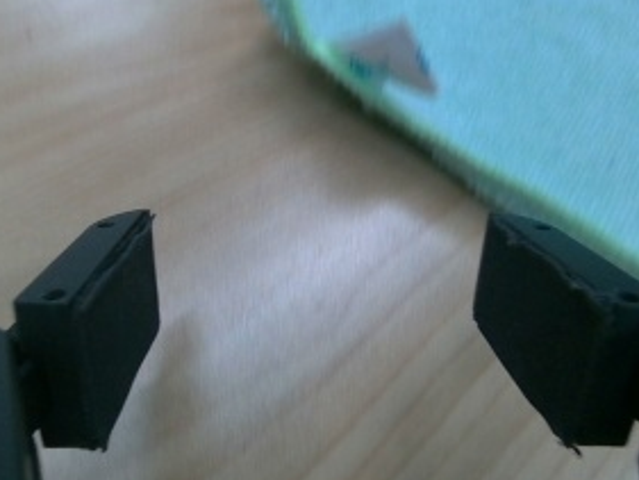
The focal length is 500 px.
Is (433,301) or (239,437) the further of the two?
(433,301)

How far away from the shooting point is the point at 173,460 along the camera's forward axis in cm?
11.0

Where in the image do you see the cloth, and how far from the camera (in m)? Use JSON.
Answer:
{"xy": [578, 103], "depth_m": 0.174}

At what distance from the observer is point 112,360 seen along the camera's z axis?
7.7 centimetres

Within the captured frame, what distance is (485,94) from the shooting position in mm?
171

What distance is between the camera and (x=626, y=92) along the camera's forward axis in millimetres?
179

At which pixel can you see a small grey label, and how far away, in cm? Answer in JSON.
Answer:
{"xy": [389, 67], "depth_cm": 16.8}

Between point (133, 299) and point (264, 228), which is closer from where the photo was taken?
point (133, 299)

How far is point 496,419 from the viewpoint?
124 millimetres

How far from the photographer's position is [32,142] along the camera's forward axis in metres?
0.142

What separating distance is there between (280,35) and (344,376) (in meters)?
0.118

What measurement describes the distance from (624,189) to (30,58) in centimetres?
19.5

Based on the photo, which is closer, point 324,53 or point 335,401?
point 335,401

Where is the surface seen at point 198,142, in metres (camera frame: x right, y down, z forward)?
(-0.037, -0.030, 0.149)

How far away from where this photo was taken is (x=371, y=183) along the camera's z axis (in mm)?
150

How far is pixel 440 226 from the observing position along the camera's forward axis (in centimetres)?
14.7

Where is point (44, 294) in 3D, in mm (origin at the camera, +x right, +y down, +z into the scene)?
(-39, 8, 68)

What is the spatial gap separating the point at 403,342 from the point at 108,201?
0.090 metres

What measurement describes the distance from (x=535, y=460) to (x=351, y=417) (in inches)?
1.79
